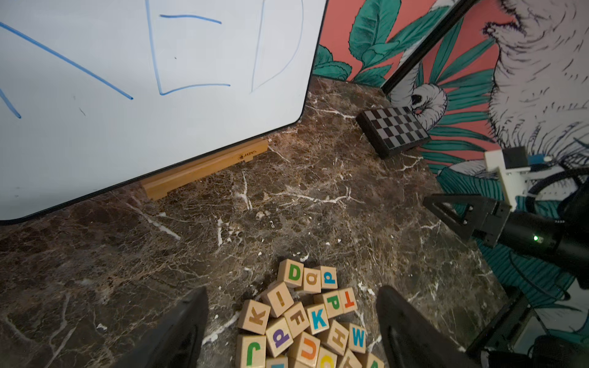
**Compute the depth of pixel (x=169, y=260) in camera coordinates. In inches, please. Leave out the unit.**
10.7

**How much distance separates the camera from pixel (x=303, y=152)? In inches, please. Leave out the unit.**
18.4

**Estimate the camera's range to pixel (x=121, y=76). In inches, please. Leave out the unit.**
7.4

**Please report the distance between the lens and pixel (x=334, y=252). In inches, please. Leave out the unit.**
15.1

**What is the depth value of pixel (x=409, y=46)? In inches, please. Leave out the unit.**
28.6

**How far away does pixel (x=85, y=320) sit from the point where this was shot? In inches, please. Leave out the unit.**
8.6

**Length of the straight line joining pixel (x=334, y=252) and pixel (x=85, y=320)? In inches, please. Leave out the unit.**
13.5

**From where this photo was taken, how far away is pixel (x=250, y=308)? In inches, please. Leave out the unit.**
10.2

